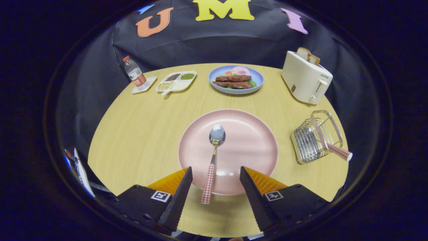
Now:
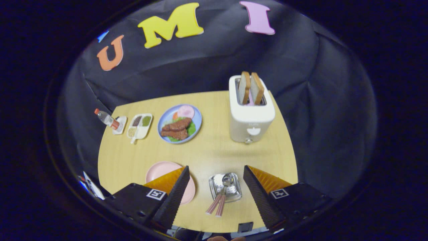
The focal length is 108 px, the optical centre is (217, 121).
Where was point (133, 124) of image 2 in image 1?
[167, 80]
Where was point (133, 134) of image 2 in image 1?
[167, 87]
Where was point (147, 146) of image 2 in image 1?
[187, 99]
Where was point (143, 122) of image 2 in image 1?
[183, 77]
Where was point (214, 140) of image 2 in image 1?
[278, 97]
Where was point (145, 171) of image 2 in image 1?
[177, 130]
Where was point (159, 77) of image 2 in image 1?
[204, 47]
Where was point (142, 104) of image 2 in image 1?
[177, 68]
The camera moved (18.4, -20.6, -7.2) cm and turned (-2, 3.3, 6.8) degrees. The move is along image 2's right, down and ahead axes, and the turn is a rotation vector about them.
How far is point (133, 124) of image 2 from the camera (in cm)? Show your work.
In image 1: (167, 80)
Lens distortion: too large to triangulate
Estimated depth ≈ 44.7 cm
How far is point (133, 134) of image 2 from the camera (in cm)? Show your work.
In image 1: (167, 87)
Lens distortion: too large to triangulate
Estimated depth ≈ 41.6 cm
